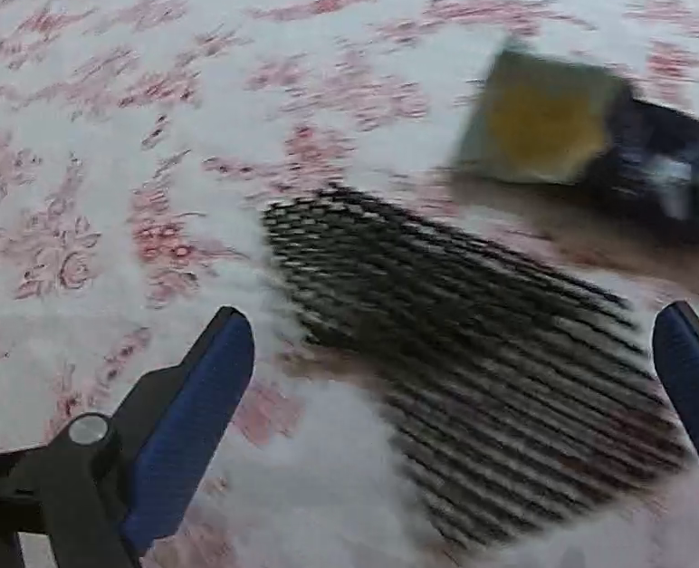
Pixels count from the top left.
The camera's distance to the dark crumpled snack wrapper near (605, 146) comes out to 6.4 inches.
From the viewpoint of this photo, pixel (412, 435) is 5.9 inches away.
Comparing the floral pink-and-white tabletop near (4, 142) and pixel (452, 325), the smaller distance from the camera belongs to pixel (452, 325).
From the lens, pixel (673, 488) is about 5.1 inches away.
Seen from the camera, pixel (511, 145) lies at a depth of 6.9 inches.
